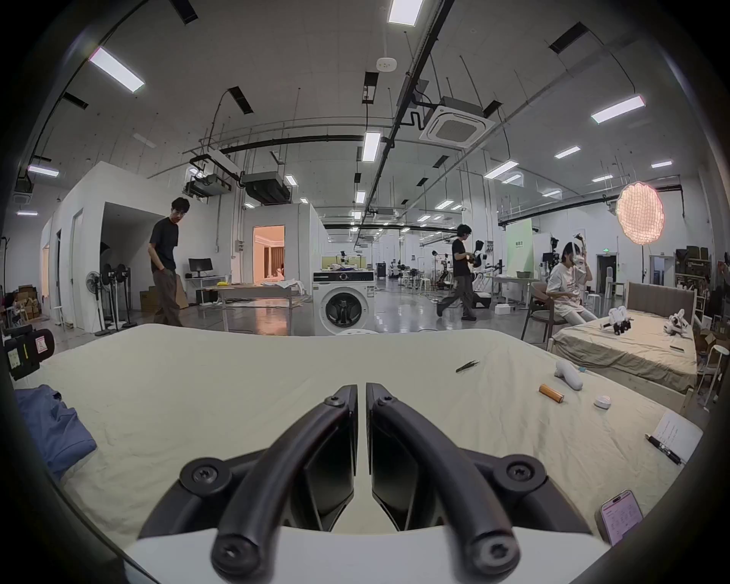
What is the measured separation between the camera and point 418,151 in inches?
258.45

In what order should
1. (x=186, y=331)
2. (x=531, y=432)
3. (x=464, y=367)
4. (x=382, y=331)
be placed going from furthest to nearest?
(x=382, y=331), (x=186, y=331), (x=464, y=367), (x=531, y=432)

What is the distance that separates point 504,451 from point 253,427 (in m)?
0.446

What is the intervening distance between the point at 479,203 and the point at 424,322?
17.263 ft

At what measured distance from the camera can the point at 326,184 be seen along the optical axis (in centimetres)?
827.4

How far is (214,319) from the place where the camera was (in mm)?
3465

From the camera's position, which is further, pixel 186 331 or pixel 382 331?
pixel 382 331

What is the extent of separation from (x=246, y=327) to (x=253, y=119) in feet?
18.490

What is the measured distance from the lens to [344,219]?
8.513 meters

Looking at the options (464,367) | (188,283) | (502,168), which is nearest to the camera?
(464,367)

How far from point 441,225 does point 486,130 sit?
19.219ft

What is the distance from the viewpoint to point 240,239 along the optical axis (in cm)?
613.5

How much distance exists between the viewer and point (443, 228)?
26.041ft

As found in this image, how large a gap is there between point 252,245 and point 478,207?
7609 mm

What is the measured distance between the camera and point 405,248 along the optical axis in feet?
26.442

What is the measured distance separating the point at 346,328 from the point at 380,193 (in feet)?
25.924

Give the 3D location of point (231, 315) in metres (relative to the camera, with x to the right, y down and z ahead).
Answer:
(-2.771, 0.469, 3.925)

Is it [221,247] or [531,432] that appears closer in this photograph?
[531,432]

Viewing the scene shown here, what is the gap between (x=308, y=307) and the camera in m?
5.061

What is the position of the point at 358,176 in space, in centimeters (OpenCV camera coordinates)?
(-29.5, -490.5, 826.1)

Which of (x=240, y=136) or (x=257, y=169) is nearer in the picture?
(x=240, y=136)

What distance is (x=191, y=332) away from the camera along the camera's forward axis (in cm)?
84.8

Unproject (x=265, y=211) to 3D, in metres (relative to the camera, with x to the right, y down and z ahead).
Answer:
(-3.281, -2.692, 6.338)
